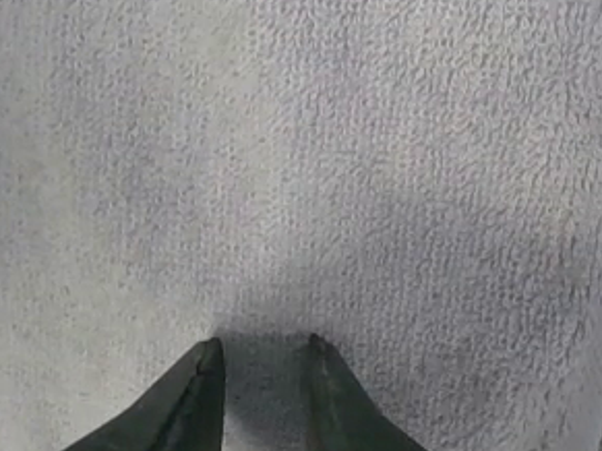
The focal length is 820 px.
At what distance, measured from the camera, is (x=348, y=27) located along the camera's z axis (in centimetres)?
13.1

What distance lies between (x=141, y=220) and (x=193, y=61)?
31mm

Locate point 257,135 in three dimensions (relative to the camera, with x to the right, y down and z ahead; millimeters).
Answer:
(-7, -15, 139)

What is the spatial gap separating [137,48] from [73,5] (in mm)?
13

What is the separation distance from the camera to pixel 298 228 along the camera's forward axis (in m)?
0.143

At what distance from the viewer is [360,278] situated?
14.3 cm

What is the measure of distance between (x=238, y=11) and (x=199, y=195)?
0.106 ft

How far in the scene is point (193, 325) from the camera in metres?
0.153

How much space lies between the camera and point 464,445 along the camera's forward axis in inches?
5.87

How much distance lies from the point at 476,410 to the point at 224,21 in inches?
3.19

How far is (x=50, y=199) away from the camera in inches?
5.94

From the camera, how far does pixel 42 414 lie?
0.548 ft

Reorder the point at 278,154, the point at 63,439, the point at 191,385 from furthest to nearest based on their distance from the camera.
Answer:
the point at 63,439 > the point at 278,154 > the point at 191,385

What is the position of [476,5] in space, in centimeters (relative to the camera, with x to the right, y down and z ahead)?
(2.7, -3.4, 12.6)

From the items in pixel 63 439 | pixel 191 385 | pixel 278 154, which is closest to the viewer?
pixel 191 385

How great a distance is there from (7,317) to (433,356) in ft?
0.276

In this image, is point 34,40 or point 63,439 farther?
point 63,439

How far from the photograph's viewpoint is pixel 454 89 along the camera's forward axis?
5.14 inches

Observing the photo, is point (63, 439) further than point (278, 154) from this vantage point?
Yes

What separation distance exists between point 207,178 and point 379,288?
36mm

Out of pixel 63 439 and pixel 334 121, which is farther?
pixel 63 439

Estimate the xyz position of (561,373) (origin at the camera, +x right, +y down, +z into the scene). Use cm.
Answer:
(4.5, 2.6, 14.1)

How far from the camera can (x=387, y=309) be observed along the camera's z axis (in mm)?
144
